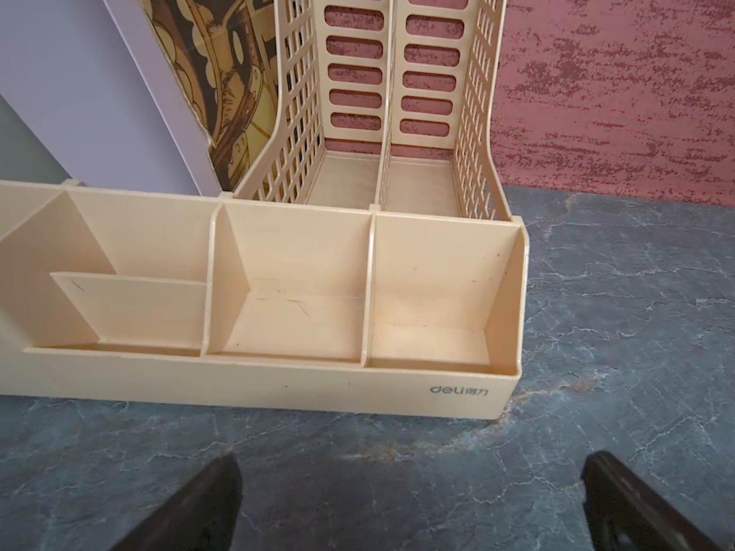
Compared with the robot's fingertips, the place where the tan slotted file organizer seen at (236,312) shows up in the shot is higher.
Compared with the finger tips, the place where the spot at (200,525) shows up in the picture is lower.
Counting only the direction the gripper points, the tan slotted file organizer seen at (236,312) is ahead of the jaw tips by 11.6 centimetres.
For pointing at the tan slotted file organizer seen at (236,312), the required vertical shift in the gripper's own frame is down.
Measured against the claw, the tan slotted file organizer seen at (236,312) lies left.
